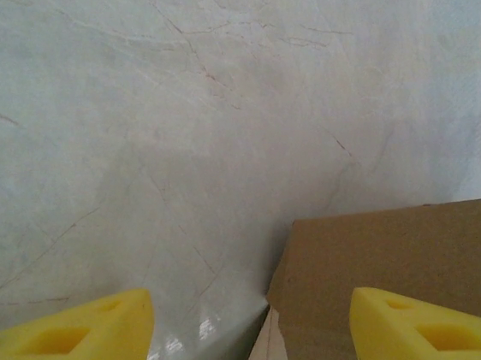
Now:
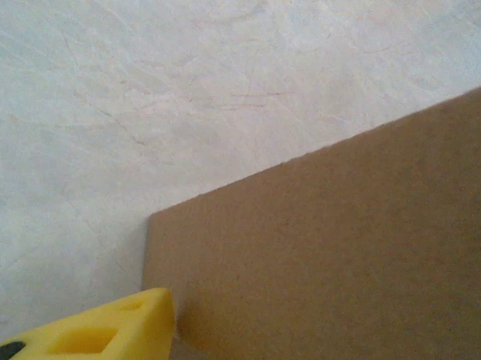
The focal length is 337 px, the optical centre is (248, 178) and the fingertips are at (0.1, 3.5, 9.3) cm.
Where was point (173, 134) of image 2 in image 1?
[243, 70]
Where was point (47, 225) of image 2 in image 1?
[107, 180]
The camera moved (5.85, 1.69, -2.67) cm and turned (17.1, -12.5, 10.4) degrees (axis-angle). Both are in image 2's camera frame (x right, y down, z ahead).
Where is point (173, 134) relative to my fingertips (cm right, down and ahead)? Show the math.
In image 1: (243, 70)
Lens distortion: small
Corrected for the turn = (243, 70) rotated by (-17.1, 12.5, -10.4) degrees = (306, 169)
Disparity in x = 306 - 173 = 133 px
Pixels from centre = 306 - 248 = 58 px
Depth = (focal length × move right - pixels from centre × move ahead) / disparity = (337 × 5.85 - 58 × (-2.67)) / 133 = (1971.45 - (-154.86)) / 133 = 2126.31 / 133 = 16.0 cm
Right of the camera = (x - centre x) × depth / focal length = (173 - 248) × 16.0 / 337 = -3.6 cm
Down from the camera = (y - centre y) × depth / focal length = (134 - 178) × 16.0 / 337 = -2.1 cm
Offset = (right, down, depth) - fingertips = (-3.6, -2.1, 16.0) - (0.1, 3.5, 9.3) = (-3.7, -5.6, 6.7) cm
Between the fingers? no
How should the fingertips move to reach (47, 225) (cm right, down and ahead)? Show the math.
In image 1: (107, 180)
Lens distortion: small
Corrected for the turn = (107, 180) rotated by (-17.1, 12.5, -10.4) degrees = (194, 299)
Disparity in x = 194 - 47 = 147 px
Pixels from centre = 194 - 248 = -54 px
Depth = (focal length × move right - pixels from centre × move ahead) / disparity = (337 × 5.85 - (-54) × (-2.67)) / 147 = (1971.45 - 144.18) / 147 = 1827.27 / 147 = 12.4 cm
Right of the camera = (x - centre x) × depth / focal length = (47 - 248) × 12.4 / 337 = -7.4 cm
Down from the camera = (y - centre y) × depth / focal length = (225 - 178) × 12.4 / 337 = 1.7 cm
Offset = (right, down, depth) - fingertips = (-7.4, 1.7, 12.4) - (0.1, 3.5, 9.3) = (-7.5, -1.8, 3.1) cm
Between the fingers? no
